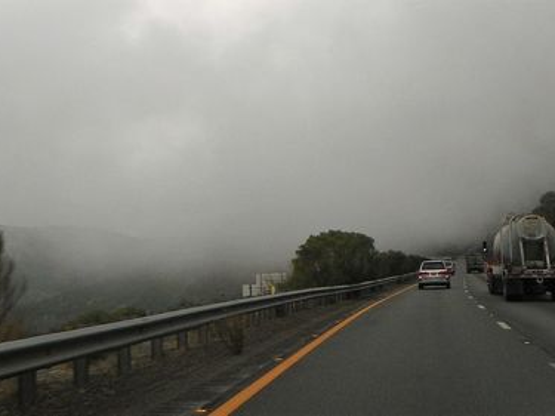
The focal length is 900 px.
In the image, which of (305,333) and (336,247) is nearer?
(305,333)

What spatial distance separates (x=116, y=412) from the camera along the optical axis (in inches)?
352

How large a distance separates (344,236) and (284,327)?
156 feet

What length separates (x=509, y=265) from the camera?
3329cm

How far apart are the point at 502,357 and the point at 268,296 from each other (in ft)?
28.7

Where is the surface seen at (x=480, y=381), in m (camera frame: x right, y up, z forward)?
(2.44, -2.09, 10.70)

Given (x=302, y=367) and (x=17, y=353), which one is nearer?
(x=17, y=353)

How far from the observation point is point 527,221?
1322 inches

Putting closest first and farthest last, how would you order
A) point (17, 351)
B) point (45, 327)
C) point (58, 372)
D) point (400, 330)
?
point (17, 351)
point (58, 372)
point (45, 327)
point (400, 330)

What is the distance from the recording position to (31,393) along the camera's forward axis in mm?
9130

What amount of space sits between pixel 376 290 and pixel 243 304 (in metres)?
30.0

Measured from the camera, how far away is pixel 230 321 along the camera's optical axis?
16.7m

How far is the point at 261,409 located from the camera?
8931 millimetres

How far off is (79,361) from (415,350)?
624 centimetres

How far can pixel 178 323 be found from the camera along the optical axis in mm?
13802

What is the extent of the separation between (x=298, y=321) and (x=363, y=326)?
272 cm

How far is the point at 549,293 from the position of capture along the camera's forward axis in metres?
35.3

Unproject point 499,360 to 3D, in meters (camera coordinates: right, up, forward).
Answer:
(3.22, -2.21, 12.87)

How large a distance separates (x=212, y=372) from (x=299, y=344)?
167 inches

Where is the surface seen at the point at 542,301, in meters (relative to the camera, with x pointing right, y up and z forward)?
(9.61, -3.38, 32.13)

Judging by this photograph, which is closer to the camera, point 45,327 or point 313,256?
point 45,327

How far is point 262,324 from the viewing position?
70.0 ft

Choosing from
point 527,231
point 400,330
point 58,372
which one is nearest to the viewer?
point 58,372
